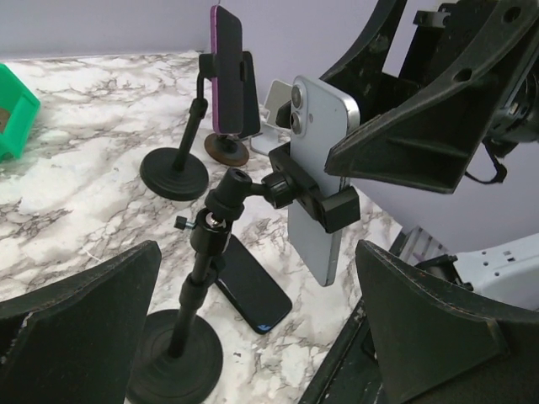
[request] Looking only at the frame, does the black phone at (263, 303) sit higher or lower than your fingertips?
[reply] Lower.
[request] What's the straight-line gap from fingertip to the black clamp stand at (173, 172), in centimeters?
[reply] 41.9 cm.
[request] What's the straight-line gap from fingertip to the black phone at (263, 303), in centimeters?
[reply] 32.8 cm.
